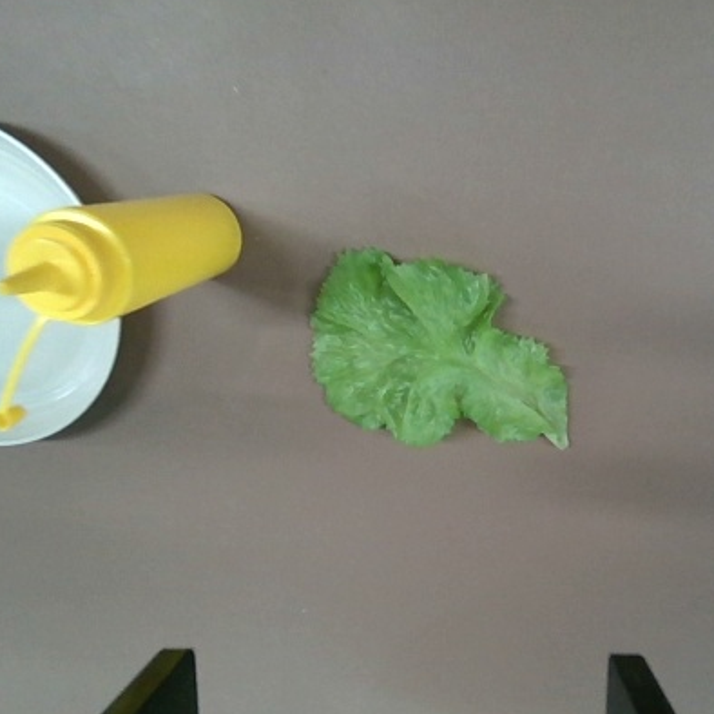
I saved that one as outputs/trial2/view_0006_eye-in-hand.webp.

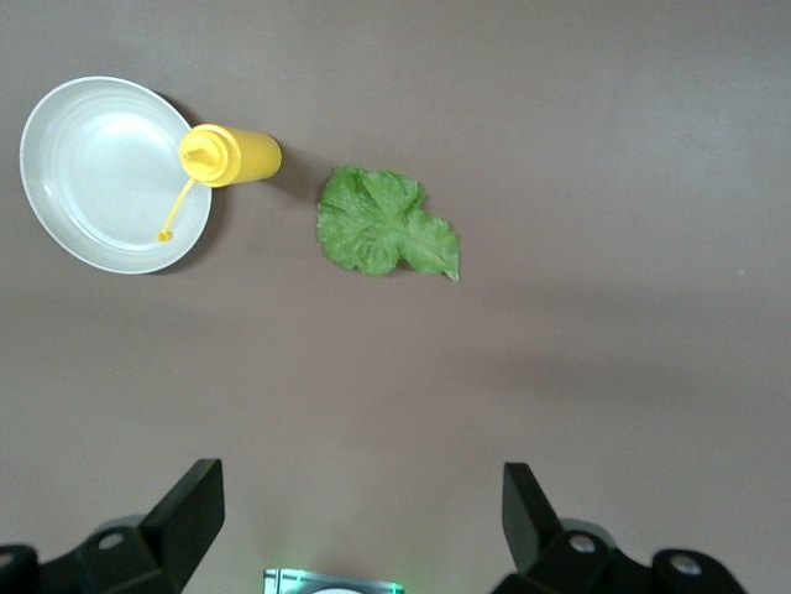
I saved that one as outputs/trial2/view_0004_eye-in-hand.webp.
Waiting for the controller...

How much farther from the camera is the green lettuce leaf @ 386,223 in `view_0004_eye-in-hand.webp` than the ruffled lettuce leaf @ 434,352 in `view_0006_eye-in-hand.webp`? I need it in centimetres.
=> 9.7 centimeters
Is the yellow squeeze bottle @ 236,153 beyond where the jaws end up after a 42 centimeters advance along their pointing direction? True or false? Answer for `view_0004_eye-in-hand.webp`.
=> False
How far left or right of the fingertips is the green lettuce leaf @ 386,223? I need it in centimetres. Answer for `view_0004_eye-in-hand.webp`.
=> Right 0.1 centimeters
